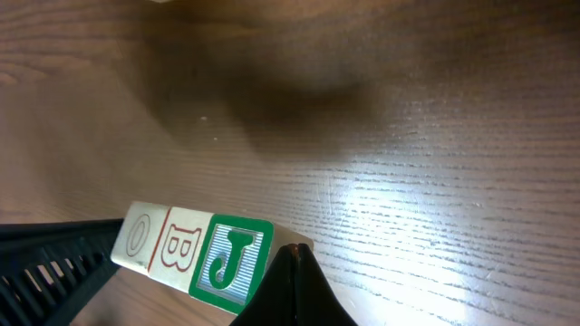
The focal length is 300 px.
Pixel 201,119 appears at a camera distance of 8.9 inches.
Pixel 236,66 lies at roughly 7.9 inches from the camera.
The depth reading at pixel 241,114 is 8.1 inches.
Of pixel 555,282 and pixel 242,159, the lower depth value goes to pixel 555,282.
